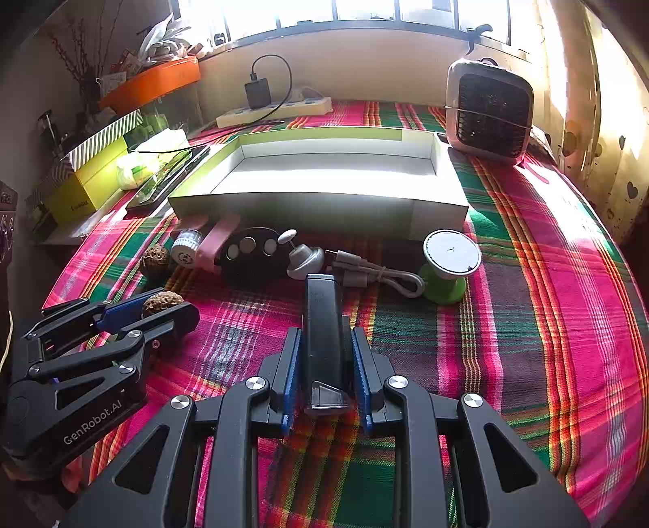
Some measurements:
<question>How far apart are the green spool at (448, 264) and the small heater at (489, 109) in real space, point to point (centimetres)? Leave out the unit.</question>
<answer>24.7</answer>
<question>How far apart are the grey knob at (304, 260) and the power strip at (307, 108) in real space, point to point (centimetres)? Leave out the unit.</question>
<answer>40.3</answer>
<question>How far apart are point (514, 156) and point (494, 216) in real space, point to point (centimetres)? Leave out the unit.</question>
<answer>14.0</answer>
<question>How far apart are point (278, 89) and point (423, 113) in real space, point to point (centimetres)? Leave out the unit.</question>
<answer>35.0</answer>
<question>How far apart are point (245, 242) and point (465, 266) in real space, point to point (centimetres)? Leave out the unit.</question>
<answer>12.8</answer>
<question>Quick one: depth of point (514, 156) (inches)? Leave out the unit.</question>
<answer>8.8</answer>
